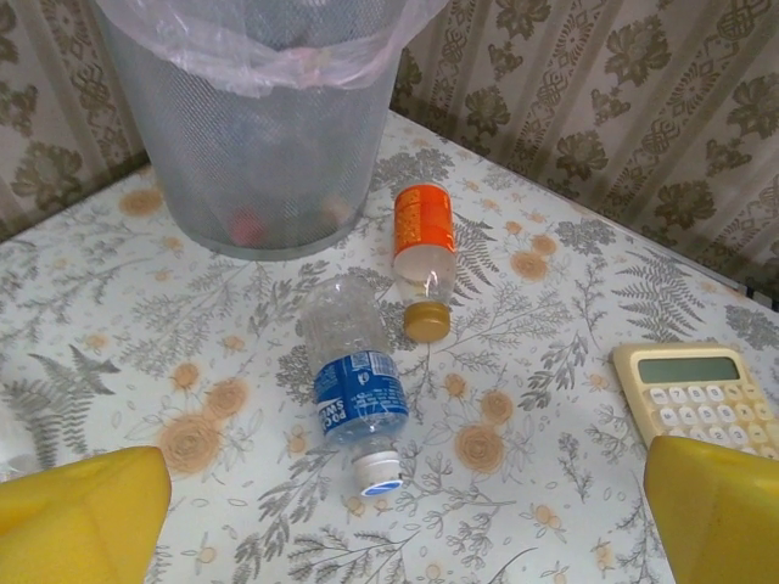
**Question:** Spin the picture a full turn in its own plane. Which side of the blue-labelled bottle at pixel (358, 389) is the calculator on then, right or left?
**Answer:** right

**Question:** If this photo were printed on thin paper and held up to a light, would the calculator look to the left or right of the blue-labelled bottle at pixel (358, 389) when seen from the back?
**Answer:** left

